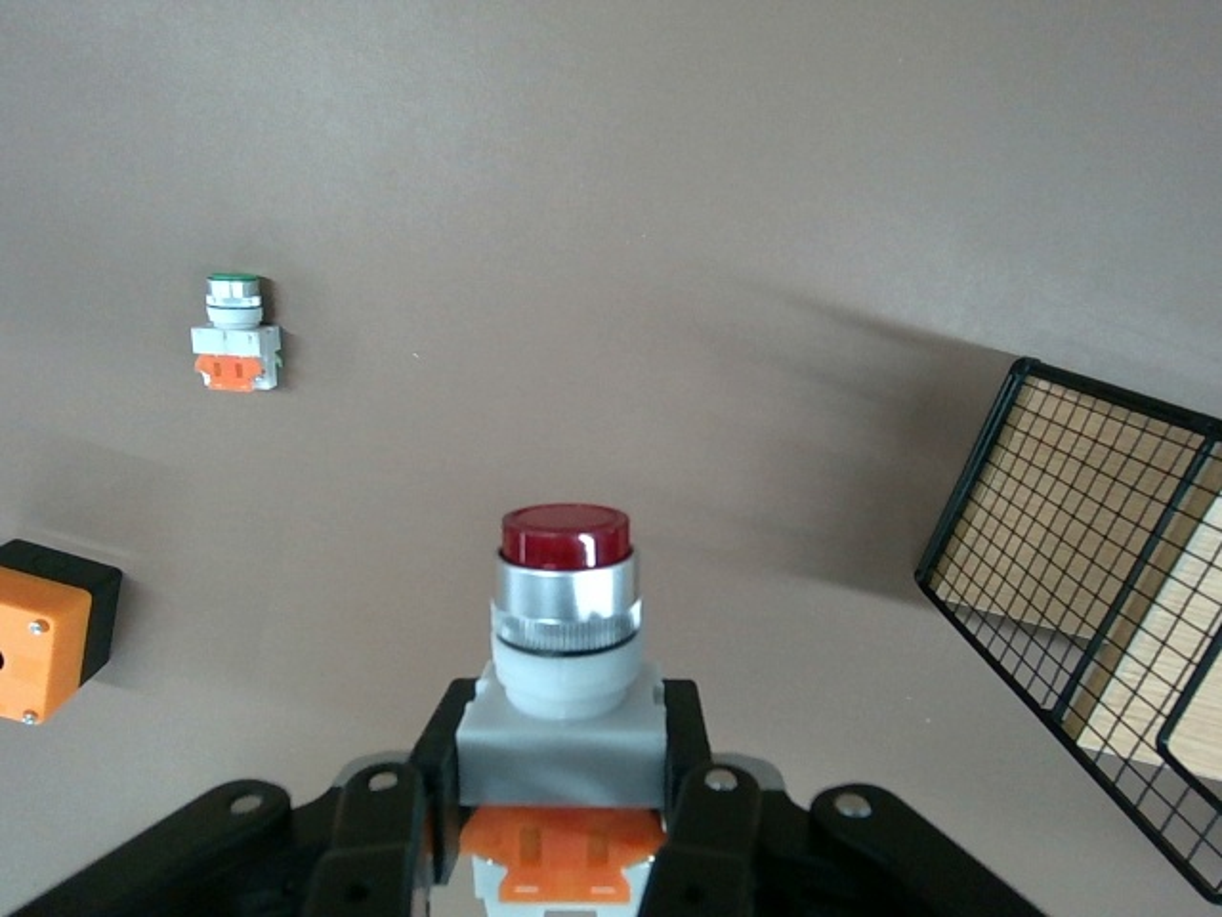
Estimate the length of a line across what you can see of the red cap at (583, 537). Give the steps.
Physical size ~ 2.2 cm
Endpoints: (503, 537), (629, 537)
Apparent size = 629 - 503 = 126 px
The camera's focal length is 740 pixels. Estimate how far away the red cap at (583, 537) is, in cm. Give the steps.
Depth = focal length * physical size / apparent size = 740 * 2.2 / 126 = 12.9 cm
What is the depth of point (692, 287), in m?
0.427
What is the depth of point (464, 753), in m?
0.129
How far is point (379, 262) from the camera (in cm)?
41.8
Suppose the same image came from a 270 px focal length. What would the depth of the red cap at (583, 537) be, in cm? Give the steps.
Depth = focal length * physical size / apparent size = 270 * 2.2 / 126 = 4.7 cm
